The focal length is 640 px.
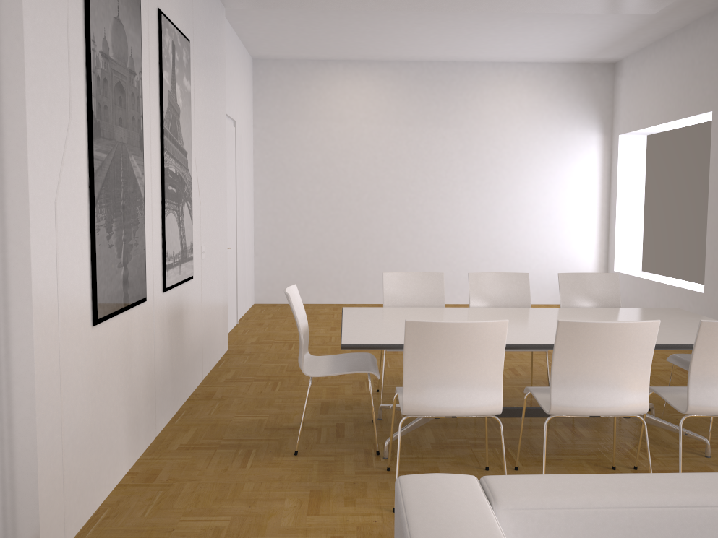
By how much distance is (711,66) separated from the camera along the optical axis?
6688mm

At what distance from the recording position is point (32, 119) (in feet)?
7.85

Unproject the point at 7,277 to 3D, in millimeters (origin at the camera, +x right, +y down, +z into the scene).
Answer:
(-1311, 32, 2401)

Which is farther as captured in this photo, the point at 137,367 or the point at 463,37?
the point at 463,37

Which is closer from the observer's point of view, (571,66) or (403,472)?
(403,472)

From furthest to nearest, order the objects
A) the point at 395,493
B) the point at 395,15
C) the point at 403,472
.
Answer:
the point at 395,15, the point at 403,472, the point at 395,493

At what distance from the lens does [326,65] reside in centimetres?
904

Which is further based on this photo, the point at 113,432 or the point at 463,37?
the point at 463,37

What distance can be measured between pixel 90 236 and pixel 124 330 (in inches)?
26.3

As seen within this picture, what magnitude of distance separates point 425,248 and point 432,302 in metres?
4.47

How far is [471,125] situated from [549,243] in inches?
81.3

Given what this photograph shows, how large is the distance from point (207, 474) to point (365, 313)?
1.43m

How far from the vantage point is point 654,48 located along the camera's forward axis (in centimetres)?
793

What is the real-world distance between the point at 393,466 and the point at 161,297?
1.79 metres

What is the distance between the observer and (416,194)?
9.25 m

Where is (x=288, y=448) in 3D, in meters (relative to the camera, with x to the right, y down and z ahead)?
(-0.42, 1.07, 3.84)

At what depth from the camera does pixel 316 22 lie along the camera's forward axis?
7153mm

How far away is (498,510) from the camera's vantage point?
51.2 inches

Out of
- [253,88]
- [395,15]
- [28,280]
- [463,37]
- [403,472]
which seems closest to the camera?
[28,280]

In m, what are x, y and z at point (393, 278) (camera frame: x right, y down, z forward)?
(0.27, 0.07, 4.95)

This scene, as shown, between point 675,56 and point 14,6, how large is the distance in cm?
729

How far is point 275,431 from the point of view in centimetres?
412

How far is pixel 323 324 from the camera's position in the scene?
7.77 metres
